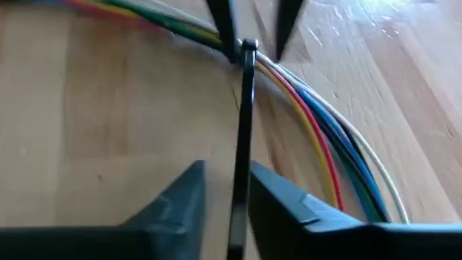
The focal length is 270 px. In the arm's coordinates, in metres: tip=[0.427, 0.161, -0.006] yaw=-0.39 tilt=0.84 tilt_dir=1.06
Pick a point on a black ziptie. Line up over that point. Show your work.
Black ziptie: pixel (245, 111)
Spot straight below the gripper: (225, 177)
Gap right in the image ≈ 0.008 m
Gap up in the image ≈ 0.028 m
Image right, in the arm's axes = (cos(yaw), sin(yaw)) = (cos(-0.39), sin(-0.39)) = (0.925, -0.380)
Image up, in the arm's axes = (-sin(yaw), cos(yaw)) = (0.380, 0.925)
Move = gap right × image right + gap up × image up = 0.008 × (0.925, -0.380) + 0.028 × (0.380, 0.925) = (0.018, 0.023) m
Goal = tip + move = (0.427, 0.161) + (0.018, 0.023) = (0.445, 0.184) m
Distance to move = √(0.018² + 0.023²) = 0.029 m
Lined up before the move (within 0.02 m)? 0.029 ≥ 0.02, so no
